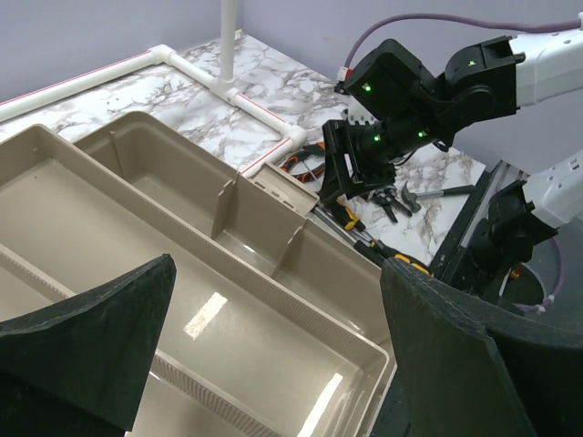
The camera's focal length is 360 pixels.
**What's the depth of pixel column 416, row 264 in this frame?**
53.3 cm

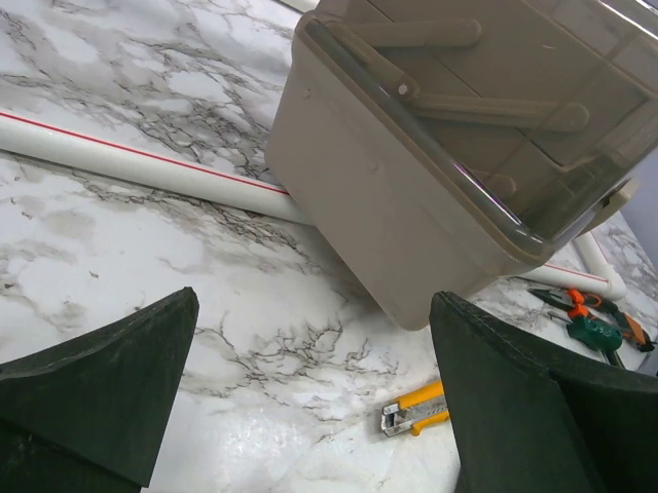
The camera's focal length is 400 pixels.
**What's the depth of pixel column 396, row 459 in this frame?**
27.9 cm

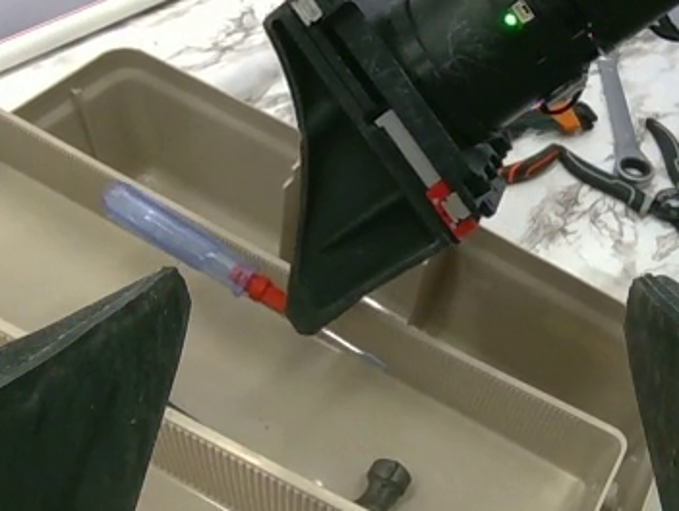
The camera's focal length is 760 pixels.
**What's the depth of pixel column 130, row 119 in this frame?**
55.1 cm

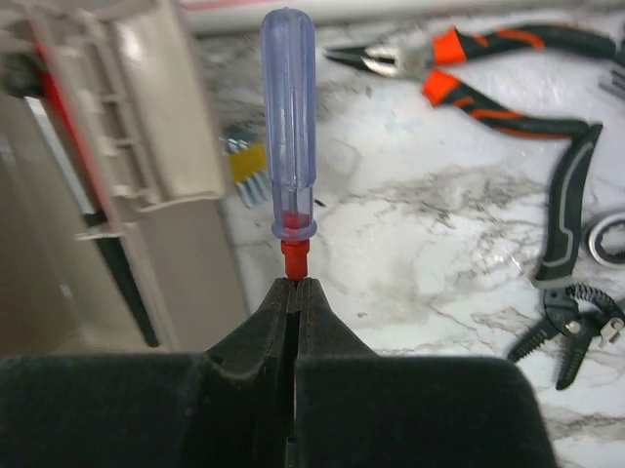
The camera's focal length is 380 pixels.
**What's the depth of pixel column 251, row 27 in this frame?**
25.4 cm

